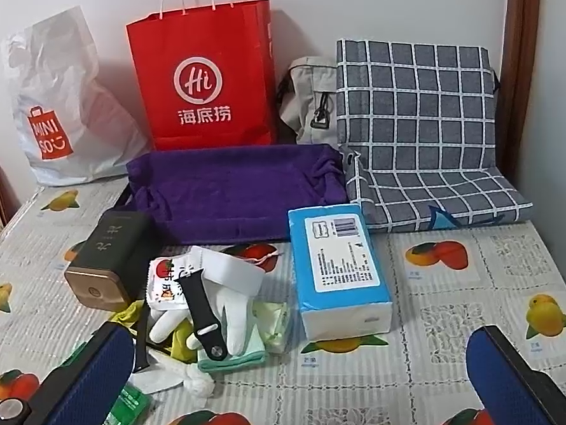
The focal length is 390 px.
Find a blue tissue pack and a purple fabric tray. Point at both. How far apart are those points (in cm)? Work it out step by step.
Blue tissue pack: pixel (343, 296), depth ≈ 36.4 cm
Purple fabric tray: pixel (202, 196), depth ≈ 60.6 cm
Difference in the image plane ≈ 22.3 cm
Depth difference = 60.6 - 36.4 = 24.2 cm
Straight-line distance = √(difference in the image plane² + depth difference²) = √(22.3² + 24.2²) = 32.9 cm
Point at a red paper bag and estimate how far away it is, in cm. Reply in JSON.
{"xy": [205, 69], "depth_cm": 60.6}
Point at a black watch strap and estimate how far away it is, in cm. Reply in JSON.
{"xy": [205, 322], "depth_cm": 35.6}
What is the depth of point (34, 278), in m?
0.474
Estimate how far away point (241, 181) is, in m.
0.635
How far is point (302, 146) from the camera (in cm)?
65.8
